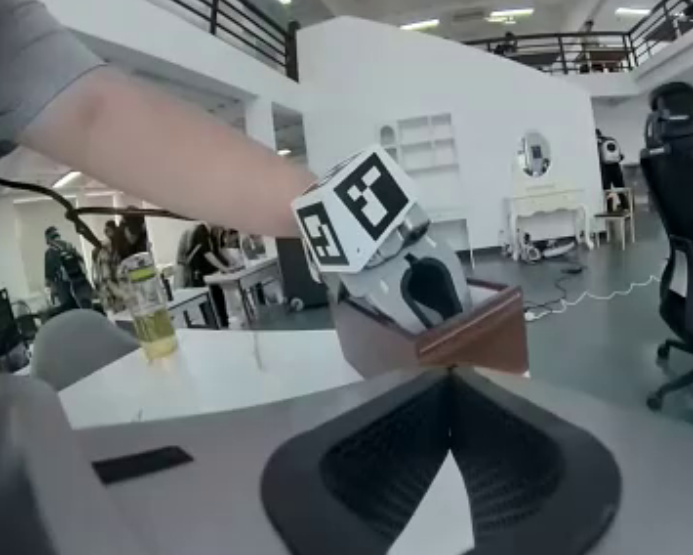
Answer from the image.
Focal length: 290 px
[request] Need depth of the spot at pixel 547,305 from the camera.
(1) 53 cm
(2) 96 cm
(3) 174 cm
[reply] (3)
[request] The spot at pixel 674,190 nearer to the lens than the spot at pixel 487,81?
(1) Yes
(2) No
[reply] (1)
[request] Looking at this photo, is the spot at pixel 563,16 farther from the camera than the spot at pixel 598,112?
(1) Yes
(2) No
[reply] (1)
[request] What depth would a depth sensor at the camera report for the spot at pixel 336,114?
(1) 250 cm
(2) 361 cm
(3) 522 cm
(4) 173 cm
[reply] (2)
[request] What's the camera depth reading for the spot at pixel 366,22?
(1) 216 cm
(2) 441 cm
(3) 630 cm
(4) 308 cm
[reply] (4)
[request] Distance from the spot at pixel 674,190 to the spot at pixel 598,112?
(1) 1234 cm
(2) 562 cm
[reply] (2)
